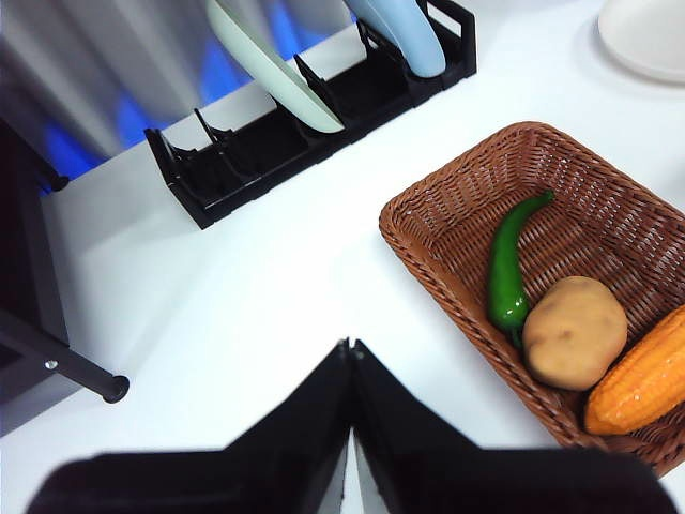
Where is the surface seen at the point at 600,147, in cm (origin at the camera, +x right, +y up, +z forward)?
(26.8, 11.9, 52.3)

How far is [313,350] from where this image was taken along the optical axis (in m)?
0.469

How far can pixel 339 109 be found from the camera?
0.614m

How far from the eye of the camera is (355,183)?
579 mm

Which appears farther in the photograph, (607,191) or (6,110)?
(6,110)

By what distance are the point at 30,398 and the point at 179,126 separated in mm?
415

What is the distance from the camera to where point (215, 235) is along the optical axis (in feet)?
1.922

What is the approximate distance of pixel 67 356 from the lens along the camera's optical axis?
42.6 centimetres

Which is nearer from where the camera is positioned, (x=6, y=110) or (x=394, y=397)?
(x=394, y=397)

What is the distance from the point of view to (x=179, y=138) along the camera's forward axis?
713mm

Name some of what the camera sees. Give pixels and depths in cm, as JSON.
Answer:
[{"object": "tan potato", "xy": [575, 333], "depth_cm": 34.4}, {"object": "orange corn", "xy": [642, 375], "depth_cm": 32.8}, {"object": "green cucumber", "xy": [508, 269], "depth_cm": 42.1}, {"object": "basket", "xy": [428, 214], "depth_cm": 47.8}]

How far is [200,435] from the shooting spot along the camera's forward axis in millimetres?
446

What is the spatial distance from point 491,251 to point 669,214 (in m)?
0.138

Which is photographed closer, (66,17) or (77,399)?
(77,399)

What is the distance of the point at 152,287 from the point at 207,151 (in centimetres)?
19.9

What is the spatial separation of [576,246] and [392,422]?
1.374 ft

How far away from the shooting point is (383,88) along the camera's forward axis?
638 mm

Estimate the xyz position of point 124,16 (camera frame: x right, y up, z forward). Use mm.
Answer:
(-283, 303, 612)
